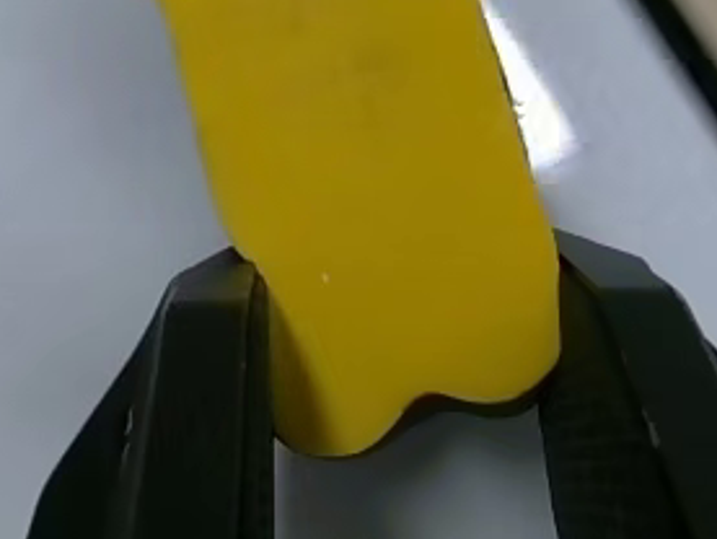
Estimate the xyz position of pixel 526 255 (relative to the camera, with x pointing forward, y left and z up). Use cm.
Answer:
(9.0, -1.4, 0.1)

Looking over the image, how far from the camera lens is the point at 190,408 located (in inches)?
2.85

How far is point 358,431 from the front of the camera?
90 mm

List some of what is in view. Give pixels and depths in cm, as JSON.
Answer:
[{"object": "yellow eraser", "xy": [337, 81], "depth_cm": 9.1}]

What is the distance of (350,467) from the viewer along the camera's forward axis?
0.111 m

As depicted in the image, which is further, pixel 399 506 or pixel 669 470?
pixel 399 506

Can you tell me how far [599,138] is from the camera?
10.9 centimetres

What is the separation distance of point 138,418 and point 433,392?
0.090 feet

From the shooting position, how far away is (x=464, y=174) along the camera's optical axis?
9.0 cm

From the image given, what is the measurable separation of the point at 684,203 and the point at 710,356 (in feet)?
0.114

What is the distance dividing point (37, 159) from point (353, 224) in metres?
0.049

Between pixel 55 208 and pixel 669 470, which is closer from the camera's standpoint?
pixel 669 470

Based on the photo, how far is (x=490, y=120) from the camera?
91 mm

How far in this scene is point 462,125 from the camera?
0.091 meters

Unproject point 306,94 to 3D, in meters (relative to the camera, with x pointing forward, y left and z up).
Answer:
(0.091, 0.005, 0.016)

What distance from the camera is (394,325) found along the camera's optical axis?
89 mm
